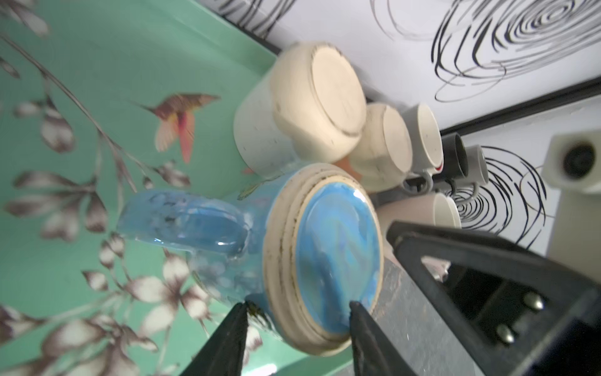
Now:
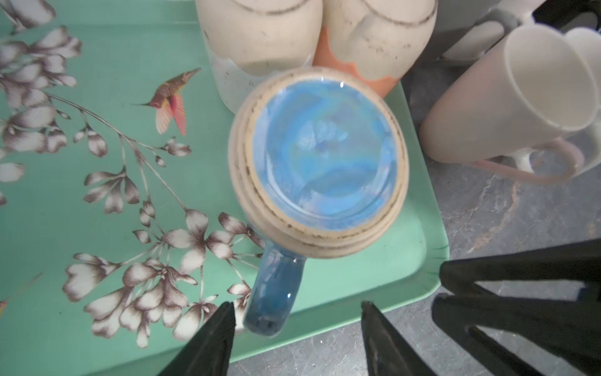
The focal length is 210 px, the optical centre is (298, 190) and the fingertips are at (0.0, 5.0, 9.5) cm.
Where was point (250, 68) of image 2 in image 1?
[302, 152]
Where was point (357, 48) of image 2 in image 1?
[369, 169]
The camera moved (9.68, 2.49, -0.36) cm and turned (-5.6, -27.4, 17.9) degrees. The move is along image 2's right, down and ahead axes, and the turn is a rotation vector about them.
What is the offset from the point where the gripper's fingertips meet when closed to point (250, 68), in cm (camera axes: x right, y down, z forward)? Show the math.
Match in image 1: (302, 152)
Lens distortion: small
With the camera's turn undone = (302, 152) rotated by (5.6, 27.4, -17.9) degrees = (393, 108)
Shift in x = 393 - 250 = 143 px
Pixels from centre = 393 - 298 = 95 px
Depth = (focal length · move right - pixels from centre · move ahead) / shift = (210 · 9.68 - 95 · (-0.36)) / 143 = (2032.8 - (-34.2)) / 143 = 2067 / 143 = 14.5 cm
Right of the camera ≈ -3.3 cm
Down from the camera ≈ -7.9 cm
Offset = (right, down, depth) - fingertips = (-3.3, -7.9, 14.5) - (0.0, 5.0, 9.5) = (-3.3, -12.9, 5.0) cm
Between the fingers? no
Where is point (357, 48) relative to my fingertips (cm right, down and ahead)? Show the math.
Match in image 1: (369, 169)
Lens distortion: small
With the camera's turn undone = (369, 169) rotated by (5.6, 27.4, -17.9) degrees = (498, 88)
Shift in x = 498 - 357 = 141 px
Pixels from centre = 498 - 298 = 200 px
Depth = (focal length · move right - pixels from centre · move ahead) / shift = (210 · 9.68 - 200 · (-0.36)) / 141 = (2032.8 - (-72)) / 141 = 2104.8 / 141 = 14.9 cm
Right of the camera ≈ 4.2 cm
Down from the camera ≈ -9.4 cm
Offset = (right, down, depth) - fingertips = (4.2, -9.4, 14.9) - (0.0, 5.0, 9.5) = (4.2, -14.4, 5.4) cm
Between the fingers? no
